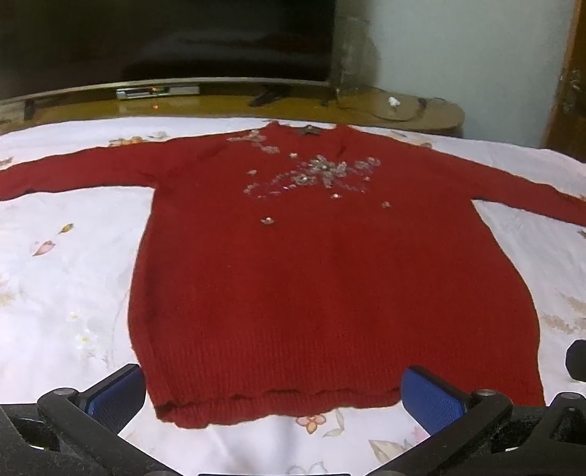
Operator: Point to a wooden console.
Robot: (223, 105)
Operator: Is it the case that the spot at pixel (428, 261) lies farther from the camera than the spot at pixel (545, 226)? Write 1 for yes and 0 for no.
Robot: 0
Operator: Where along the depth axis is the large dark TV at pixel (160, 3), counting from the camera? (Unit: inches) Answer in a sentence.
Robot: The photo places the large dark TV at pixel (160, 3) at a depth of 37.0 in.
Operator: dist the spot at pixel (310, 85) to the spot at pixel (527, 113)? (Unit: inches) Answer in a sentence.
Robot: The distance of the spot at pixel (310, 85) from the spot at pixel (527, 113) is about 37.6 in.
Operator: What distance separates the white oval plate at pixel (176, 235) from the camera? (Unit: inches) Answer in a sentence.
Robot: I can't find the white oval plate in this picture.
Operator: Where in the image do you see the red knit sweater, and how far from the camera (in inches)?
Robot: (327, 290), 14.5 in
